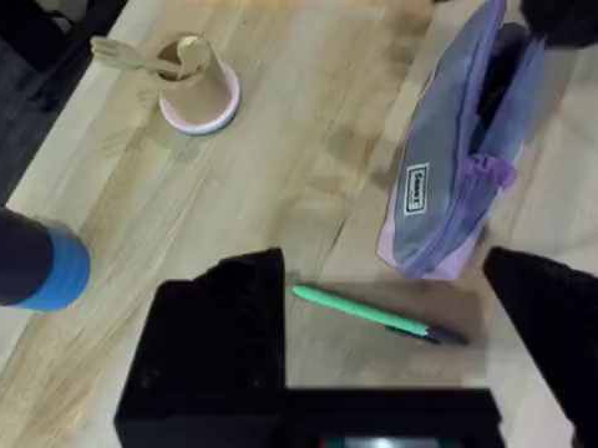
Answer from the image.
Comparing the spot at <66, 341> and the spot at <414, 244>, the more distant object is the spot at <66, 341>.
The spot at <146, 147> sits 444 mm from the camera.
The range from the camera to the spot at <87, 39> is 1433 mm.
The camera's distance to the spot at <208, 215> comes out to 419 mm.
